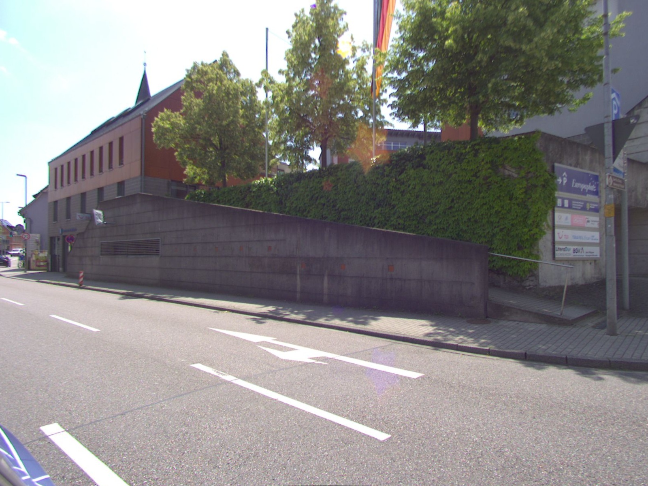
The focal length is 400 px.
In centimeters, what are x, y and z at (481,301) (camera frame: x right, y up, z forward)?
(321, -115, 818)

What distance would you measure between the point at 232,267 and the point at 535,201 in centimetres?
951

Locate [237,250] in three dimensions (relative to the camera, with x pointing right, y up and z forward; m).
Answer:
(-2.96, -0.23, 13.84)

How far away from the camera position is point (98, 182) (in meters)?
28.4

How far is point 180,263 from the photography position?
16.4m

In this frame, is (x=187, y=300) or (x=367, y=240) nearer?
(x=367, y=240)

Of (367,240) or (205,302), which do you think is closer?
(367,240)

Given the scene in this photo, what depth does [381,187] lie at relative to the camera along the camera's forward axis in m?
12.5

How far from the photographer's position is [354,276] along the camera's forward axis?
34.0 ft

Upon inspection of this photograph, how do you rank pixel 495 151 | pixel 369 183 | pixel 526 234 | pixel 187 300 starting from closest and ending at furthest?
pixel 526 234 → pixel 495 151 → pixel 369 183 → pixel 187 300

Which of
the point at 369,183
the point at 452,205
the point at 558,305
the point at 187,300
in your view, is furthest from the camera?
the point at 187,300

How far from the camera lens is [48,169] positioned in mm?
36607

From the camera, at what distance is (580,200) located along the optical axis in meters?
10.4

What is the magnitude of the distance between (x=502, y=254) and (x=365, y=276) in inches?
133

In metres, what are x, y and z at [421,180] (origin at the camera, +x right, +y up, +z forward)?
(2.81, 1.74, 11.53)

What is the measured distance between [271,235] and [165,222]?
6.98 meters

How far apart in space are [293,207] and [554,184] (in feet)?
29.1

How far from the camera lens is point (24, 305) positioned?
12613 millimetres

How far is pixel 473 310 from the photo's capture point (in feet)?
27.2

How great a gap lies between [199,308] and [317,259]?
12.2ft

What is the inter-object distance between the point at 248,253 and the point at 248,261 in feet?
0.89

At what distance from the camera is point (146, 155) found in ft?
79.5

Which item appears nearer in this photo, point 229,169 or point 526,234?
point 526,234
